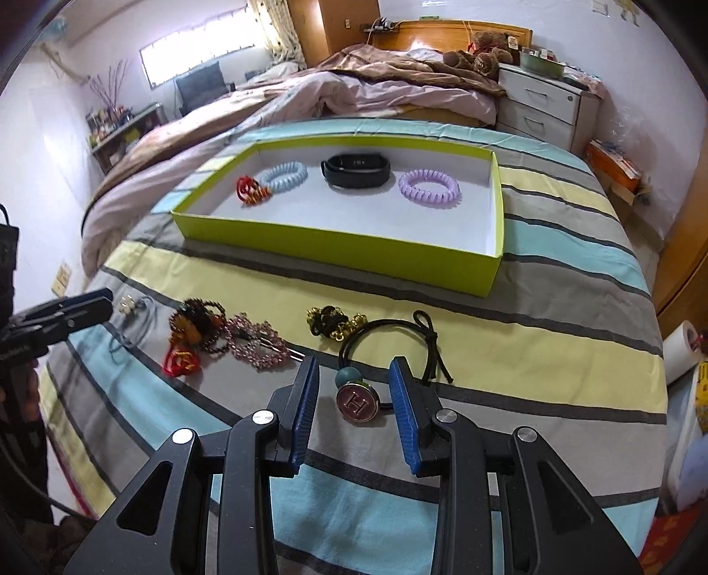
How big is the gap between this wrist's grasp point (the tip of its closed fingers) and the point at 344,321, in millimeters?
30

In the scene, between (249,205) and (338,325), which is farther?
(249,205)

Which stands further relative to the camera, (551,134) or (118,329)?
(551,134)

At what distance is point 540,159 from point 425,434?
354mm

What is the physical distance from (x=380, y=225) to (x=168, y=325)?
181mm

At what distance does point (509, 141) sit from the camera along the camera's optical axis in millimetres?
280

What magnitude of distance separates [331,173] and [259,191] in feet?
0.250

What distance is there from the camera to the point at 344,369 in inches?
5.12

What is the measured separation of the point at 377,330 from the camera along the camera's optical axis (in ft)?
0.495

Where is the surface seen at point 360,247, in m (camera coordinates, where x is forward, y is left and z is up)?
(0.156, -0.005, 0.029)

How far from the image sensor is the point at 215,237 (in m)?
0.213

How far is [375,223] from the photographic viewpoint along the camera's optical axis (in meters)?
0.202

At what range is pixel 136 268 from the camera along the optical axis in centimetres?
22.6

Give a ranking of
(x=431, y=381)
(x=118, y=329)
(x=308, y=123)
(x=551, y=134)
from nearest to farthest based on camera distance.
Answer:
(x=431, y=381)
(x=118, y=329)
(x=308, y=123)
(x=551, y=134)

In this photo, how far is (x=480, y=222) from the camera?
0.621 ft

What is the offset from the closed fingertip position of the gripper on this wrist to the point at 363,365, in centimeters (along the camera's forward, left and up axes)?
(1.0, -0.5, 0.1)

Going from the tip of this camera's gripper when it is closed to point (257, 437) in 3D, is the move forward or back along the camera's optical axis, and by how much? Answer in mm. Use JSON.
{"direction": "back", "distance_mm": 62}

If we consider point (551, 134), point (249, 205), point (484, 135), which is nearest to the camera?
point (249, 205)

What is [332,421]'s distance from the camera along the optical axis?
0.123 meters

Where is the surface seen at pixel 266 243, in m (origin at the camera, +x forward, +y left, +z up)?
(0.190, 0.063, 0.039)

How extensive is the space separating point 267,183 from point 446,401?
0.868 feet

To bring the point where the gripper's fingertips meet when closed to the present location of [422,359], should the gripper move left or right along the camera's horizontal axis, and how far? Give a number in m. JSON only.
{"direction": "right", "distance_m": 0.036}

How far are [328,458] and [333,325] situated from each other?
0.070m

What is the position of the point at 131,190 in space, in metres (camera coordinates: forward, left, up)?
(0.512, 0.594, 0.287)

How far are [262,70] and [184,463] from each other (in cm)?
316.4

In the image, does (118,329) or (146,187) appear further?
(146,187)

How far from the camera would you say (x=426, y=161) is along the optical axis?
237mm
